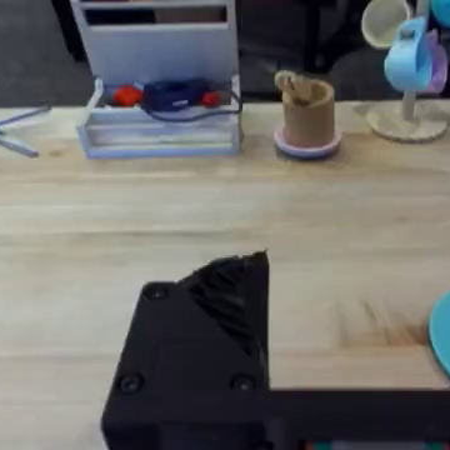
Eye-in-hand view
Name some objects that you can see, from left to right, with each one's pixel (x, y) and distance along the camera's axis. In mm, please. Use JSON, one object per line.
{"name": "white tool rack", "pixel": [185, 39], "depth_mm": 550}
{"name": "brown cup", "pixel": [311, 124], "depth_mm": 507}
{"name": "pink saucer", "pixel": [315, 151], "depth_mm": 520}
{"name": "tape roll", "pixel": [408, 65], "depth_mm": 487}

